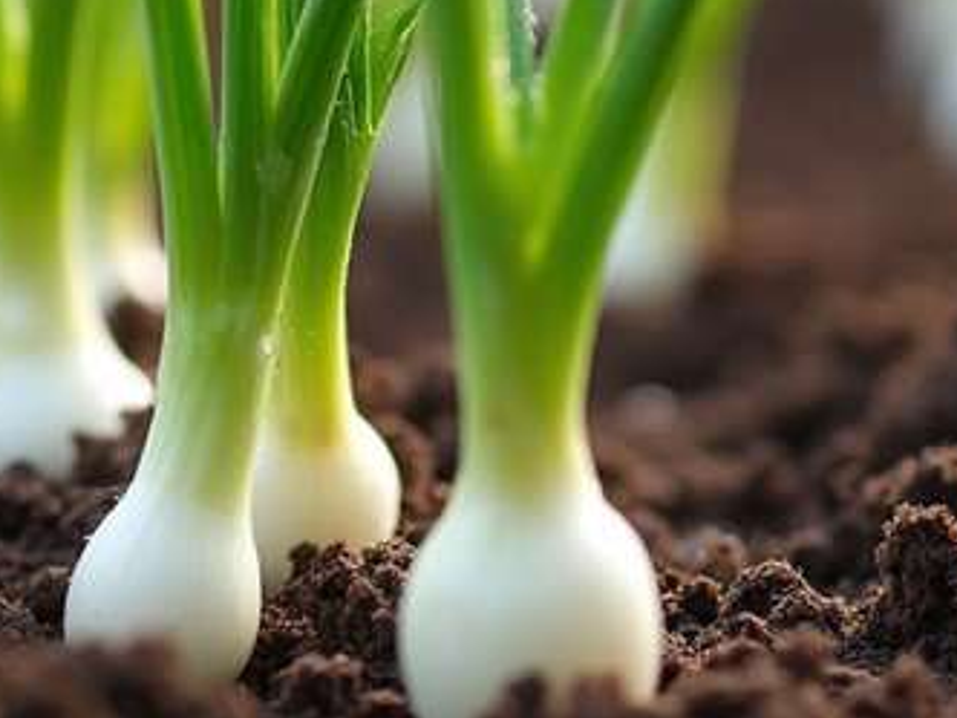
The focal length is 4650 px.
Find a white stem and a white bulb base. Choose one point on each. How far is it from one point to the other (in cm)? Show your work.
White stem: at (185, 514), depth: about 52.3 cm
White bulb base: at (36, 384), depth: about 61.8 cm
Offset in the image plane: about 2.3 cm
Depth offset = 61.8 - 52.3 = 9.5 cm
Total distance = sqrt(offset in the image plane^2 + depth offset^2) = sqrt(2.3^2 + 9.5^2) = 9.8 cm
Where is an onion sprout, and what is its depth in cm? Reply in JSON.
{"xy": [569, 85], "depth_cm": 50.3}
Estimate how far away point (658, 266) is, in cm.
79.5
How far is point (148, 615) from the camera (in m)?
0.52
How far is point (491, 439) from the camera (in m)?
0.51
